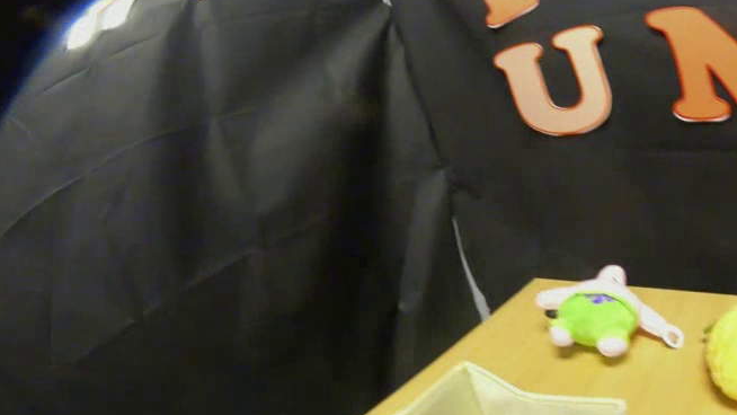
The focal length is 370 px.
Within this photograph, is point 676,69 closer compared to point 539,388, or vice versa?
point 539,388

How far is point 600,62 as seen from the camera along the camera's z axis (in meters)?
0.68

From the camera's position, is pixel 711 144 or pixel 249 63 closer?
pixel 711 144

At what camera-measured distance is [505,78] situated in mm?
931

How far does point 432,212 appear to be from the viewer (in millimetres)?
1121

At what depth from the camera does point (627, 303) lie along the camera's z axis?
0.45 metres

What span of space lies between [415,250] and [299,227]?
0.36m

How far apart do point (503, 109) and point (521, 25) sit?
0.29 m

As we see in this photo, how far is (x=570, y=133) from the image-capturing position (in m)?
0.81

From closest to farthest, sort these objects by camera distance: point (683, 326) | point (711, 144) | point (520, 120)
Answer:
point (683, 326), point (711, 144), point (520, 120)

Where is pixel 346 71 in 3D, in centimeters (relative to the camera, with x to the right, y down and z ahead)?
(-10.6, -50.5, 113.6)

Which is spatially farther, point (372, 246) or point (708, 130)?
point (372, 246)

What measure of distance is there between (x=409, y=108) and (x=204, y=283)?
82.5 cm

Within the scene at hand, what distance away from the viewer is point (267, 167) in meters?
0.97

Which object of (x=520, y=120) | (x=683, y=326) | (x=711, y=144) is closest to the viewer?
(x=683, y=326)

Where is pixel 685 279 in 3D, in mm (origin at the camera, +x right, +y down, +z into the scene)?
(704, 148, 595)

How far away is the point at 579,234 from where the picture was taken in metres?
0.84

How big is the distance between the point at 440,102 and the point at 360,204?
1.500ft

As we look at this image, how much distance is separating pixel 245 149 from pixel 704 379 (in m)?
1.12

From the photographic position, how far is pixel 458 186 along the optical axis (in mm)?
1196

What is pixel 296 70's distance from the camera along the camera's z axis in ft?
3.50

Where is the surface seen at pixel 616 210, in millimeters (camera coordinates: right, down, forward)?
(575, -21, 738)

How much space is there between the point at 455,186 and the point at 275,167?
58.1cm
